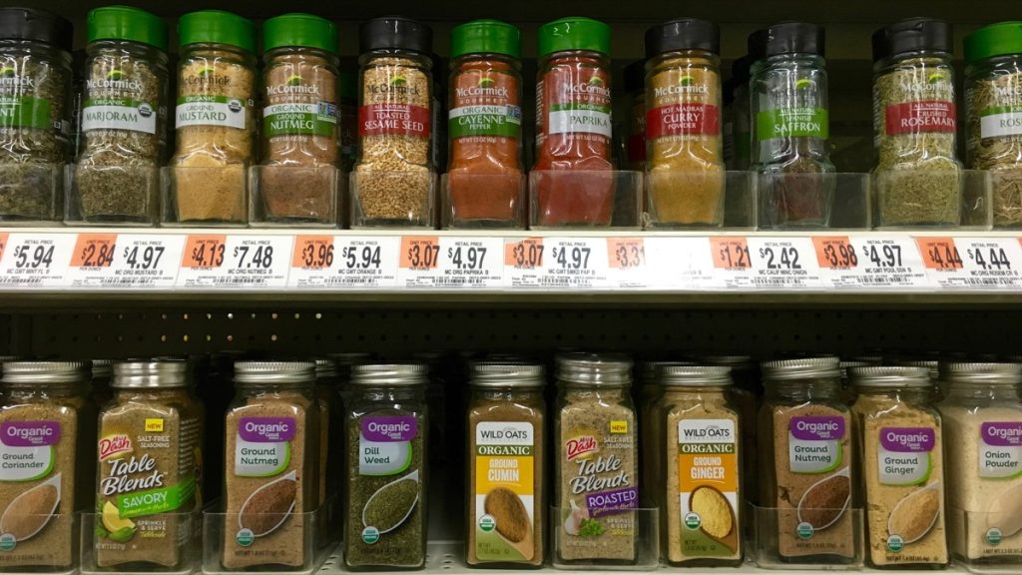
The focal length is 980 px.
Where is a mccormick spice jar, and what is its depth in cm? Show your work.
Pixel: (685, 125)
Edge pixels: (683, 21), (685, 225)
Apparent size = √((685 - 683)² + (225 - 21)²) = 204 px
Actual size ≈ 10.8 cm
Distance = focal length · actual size / apparent size = 980 · 10.8 / 204 = 51.9 cm
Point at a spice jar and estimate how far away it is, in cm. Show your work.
Pixel: (121, 119)
Edge pixels: (113, 223), (131, 8)
Apparent size = √((131 - 113)² + (223 - 8)²) = 216 px
Actual size ≈ 11.3 cm
Distance = focal length · actual size / apparent size = 980 · 11.3 / 216 = 51.3 cm
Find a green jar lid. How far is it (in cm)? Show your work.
Pixel: (217, 30)
Edge pixels: (178, 25), (255, 34)
Apparent size = √((255 - 178)² + (34 - 25)²) = 78 px
Actual size ≈ 4.1 cm
Distance = focal length · actual size / apparent size = 980 · 4.1 / 78 = 51.5 cm
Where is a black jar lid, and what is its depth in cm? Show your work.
Pixel: (911, 38)
Edge pixels: (873, 43), (950, 32)
Apparent size = √((950 - 873)² + (43 - 32)²) = 78 px
Actual size ≈ 4.2 cm
Distance = focal length · actual size / apparent size = 980 · 4.2 / 78 = 52.8 cm
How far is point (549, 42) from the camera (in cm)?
53.3
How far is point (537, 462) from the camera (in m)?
0.516
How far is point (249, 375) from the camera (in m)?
0.516
